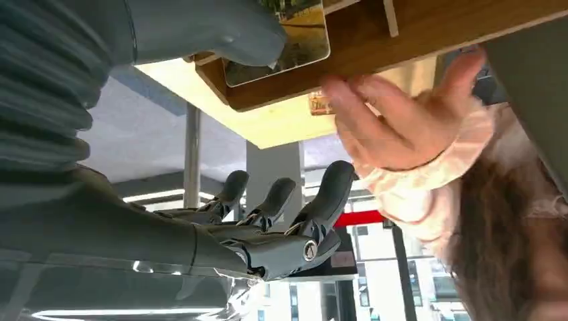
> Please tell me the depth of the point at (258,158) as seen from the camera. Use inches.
About 42.4 inches.
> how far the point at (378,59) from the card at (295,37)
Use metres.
About 0.041 metres.
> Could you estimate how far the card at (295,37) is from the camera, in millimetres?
About 130 millimetres.
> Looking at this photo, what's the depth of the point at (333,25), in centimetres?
About 15.6 centimetres.
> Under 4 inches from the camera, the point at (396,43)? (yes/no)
No.
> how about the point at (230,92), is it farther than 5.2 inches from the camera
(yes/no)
Yes.
